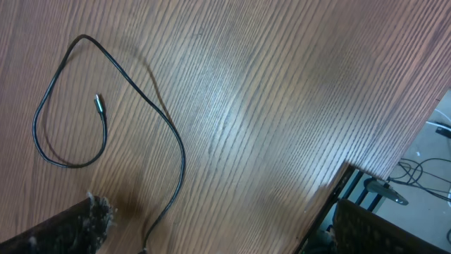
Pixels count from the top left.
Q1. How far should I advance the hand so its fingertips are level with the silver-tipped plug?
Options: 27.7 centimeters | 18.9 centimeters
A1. 27.7 centimeters

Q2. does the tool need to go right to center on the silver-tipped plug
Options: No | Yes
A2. No

